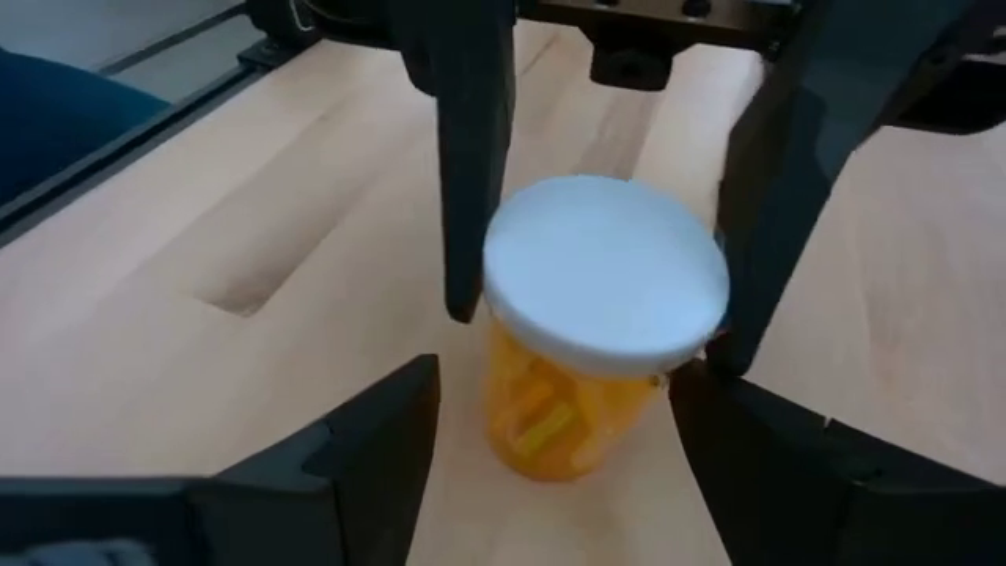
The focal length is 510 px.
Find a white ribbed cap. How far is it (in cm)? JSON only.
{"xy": [609, 285], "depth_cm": 9.4}
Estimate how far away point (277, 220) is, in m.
0.187
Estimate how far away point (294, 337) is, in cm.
15.5
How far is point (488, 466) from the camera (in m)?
0.134
